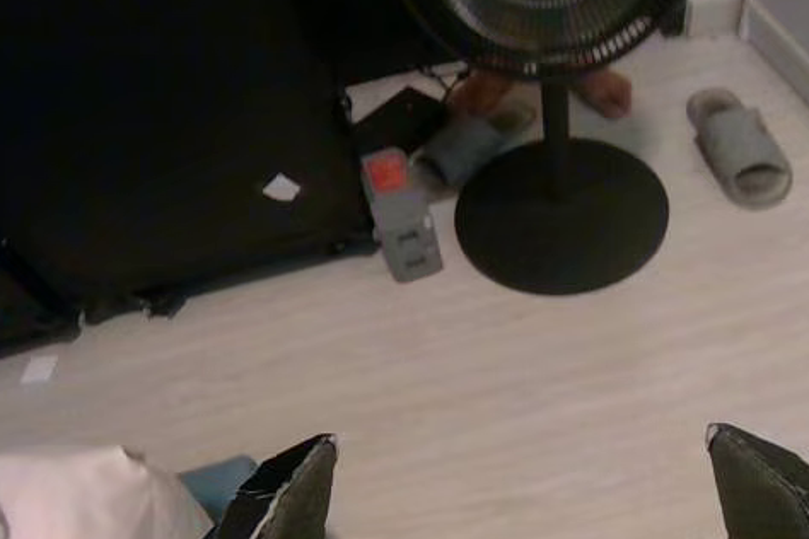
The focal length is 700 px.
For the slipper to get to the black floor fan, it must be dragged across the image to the left.
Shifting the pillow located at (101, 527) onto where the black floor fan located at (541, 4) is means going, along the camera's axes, 271 mm right, 461 mm up and 383 mm forward.
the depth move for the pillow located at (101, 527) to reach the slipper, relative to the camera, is farther
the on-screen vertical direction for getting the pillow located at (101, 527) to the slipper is up
